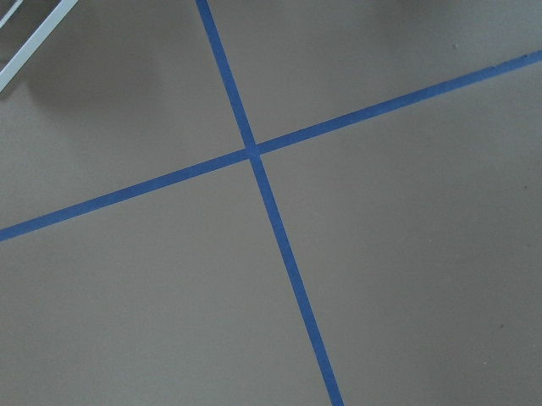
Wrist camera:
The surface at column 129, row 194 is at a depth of 35.3 cm.
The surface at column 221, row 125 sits 35.5 cm from the camera.
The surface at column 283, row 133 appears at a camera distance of 35.6 cm.
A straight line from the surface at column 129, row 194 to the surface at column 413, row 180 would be 25.6 cm long.
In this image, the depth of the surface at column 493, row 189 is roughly 35.5 cm.
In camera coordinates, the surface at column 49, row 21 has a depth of 35.1 cm.
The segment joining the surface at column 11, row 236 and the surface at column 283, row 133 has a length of 26.0 cm.
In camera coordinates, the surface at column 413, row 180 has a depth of 35.5 cm.
